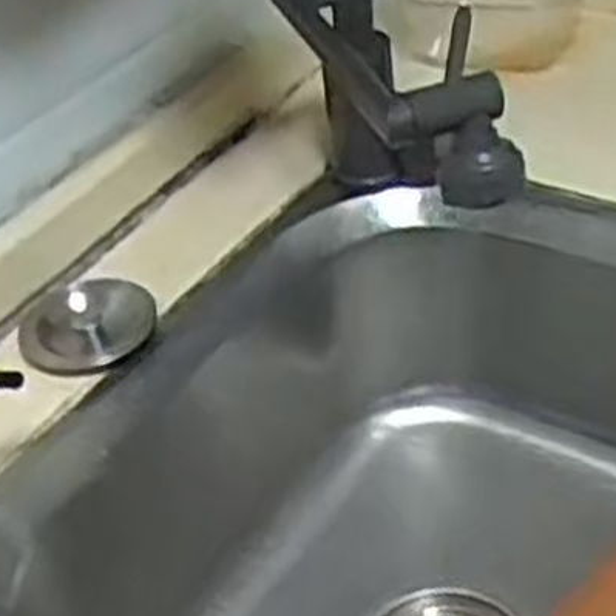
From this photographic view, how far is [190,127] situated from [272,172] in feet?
0.236

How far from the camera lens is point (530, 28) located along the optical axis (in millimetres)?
1020

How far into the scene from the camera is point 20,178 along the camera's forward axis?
2.810ft

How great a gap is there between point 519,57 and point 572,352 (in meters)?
0.295

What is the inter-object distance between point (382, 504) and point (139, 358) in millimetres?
227

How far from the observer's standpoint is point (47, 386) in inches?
29.31

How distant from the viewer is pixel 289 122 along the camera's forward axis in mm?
1000

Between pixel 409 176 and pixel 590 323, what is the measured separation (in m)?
0.168

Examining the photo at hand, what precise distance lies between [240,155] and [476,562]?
35.8 centimetres

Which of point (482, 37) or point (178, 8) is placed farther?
point (482, 37)

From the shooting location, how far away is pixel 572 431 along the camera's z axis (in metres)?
0.907

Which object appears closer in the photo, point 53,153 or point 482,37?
point 53,153

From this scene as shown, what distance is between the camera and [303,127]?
98.3cm

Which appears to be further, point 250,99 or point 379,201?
point 250,99

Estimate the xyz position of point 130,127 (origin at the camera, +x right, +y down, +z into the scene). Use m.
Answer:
(-0.131, -0.134, 0.914)

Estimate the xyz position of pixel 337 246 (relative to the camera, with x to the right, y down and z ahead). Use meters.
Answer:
(0.022, -0.045, 0.902)

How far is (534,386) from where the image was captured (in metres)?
0.961

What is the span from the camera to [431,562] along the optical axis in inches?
34.79

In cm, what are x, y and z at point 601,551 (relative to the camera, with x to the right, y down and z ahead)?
(20.7, 17.2, 87.0)

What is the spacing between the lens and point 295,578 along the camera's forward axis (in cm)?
86.6

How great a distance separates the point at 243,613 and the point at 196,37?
41.9 centimetres
